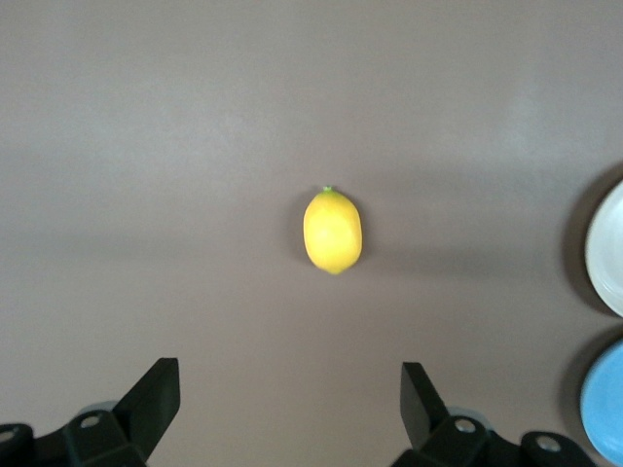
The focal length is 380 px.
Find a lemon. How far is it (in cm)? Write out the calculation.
Position in the image: (333, 231)
Endpoints: (332, 189), (332, 273)
Size in pixels = 273 - 189 = 84 px
True size ~ 9.1 cm
Distance = focal length * true size / size in pixels = 380 * 9.1 / 84 = 41.2 cm
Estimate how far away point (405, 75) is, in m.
0.406
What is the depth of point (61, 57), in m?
0.408
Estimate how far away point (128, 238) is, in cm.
44.8
